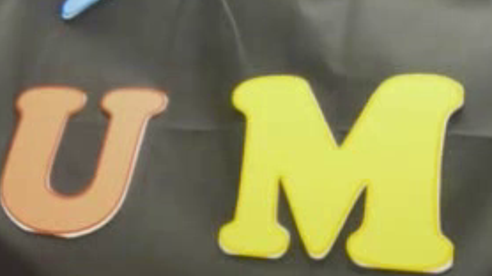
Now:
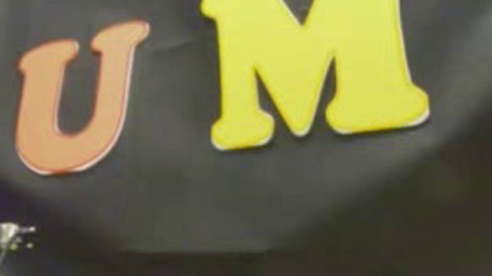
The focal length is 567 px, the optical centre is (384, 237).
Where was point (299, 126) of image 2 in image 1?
[317, 249]
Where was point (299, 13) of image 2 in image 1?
[338, 131]
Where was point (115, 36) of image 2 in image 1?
[130, 100]
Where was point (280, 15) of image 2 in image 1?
[316, 128]
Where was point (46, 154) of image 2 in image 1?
[33, 210]
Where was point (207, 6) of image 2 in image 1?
[239, 97]
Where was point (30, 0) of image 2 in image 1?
[43, 31]
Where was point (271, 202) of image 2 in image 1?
out of view
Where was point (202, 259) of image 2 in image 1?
out of view
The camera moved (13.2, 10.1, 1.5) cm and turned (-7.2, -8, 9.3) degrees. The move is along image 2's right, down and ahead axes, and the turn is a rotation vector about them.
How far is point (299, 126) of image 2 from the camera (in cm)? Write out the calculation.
In image 1: (317, 249)
Lens distortion: too large to triangulate
Estimated depth ~ 79.3 cm
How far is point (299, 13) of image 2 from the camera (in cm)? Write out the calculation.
In image 1: (338, 131)
Lens distortion: too large to triangulate
Estimated depth ~ 78.4 cm
